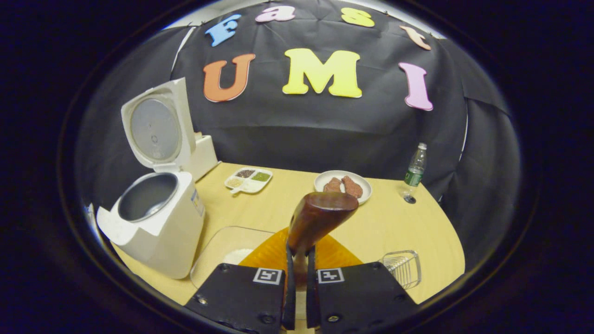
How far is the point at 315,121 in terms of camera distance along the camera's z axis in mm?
633

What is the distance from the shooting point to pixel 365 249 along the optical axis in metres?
0.276

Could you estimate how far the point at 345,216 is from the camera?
0.221ft

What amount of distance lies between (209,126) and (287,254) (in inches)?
32.82

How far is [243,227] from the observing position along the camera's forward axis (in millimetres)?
341

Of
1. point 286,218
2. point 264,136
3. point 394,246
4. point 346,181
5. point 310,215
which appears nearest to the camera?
point 310,215

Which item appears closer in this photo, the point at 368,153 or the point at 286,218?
the point at 286,218

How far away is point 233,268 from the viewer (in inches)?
2.38

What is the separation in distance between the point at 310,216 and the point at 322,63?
74.9 cm

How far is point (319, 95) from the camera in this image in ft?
1.923

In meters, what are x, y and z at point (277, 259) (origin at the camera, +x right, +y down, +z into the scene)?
(-0.014, 0.068, 0.084)

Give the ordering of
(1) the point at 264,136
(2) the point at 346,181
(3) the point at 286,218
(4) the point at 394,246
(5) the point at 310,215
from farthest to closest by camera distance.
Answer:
(1) the point at 264,136
(2) the point at 346,181
(3) the point at 286,218
(4) the point at 394,246
(5) the point at 310,215

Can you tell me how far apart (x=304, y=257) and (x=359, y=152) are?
25.74 inches

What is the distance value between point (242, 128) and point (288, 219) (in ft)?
1.795

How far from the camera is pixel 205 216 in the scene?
0.362 m

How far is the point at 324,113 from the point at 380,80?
0.351 meters

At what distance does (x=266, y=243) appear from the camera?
105 mm

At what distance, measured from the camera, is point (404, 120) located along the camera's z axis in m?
0.551

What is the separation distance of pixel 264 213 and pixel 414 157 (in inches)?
20.91

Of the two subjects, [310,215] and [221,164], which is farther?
[221,164]

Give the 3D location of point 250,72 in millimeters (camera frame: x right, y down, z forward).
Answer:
(-237, -547, 561)

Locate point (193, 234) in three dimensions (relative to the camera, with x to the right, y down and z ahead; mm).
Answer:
(-229, 160, 238)

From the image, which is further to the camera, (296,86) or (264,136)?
(264,136)
